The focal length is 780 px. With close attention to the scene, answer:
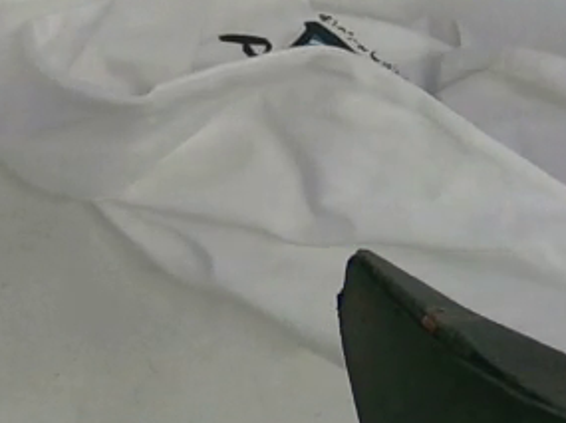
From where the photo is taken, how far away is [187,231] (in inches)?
15.10

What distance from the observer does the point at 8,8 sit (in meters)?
0.339

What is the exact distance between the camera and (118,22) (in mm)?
380

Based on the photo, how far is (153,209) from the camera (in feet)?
1.226

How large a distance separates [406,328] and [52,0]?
0.287 m

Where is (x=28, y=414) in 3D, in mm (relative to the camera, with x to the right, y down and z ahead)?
(-126, 101, 377)

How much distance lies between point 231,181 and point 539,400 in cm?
28.7

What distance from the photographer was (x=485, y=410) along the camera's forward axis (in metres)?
0.089

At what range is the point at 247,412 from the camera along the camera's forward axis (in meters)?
0.459

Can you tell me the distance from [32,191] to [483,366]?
1.012ft

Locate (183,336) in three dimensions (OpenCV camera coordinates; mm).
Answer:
(-55, 68, 427)

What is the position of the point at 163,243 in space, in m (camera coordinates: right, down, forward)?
(-0.060, 0.016, 0.392)

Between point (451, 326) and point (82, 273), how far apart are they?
306 mm

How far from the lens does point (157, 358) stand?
16.50 inches

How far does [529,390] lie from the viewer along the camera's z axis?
3.40 inches

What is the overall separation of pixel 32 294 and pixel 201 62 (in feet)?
0.491

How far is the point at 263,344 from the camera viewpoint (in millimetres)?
460
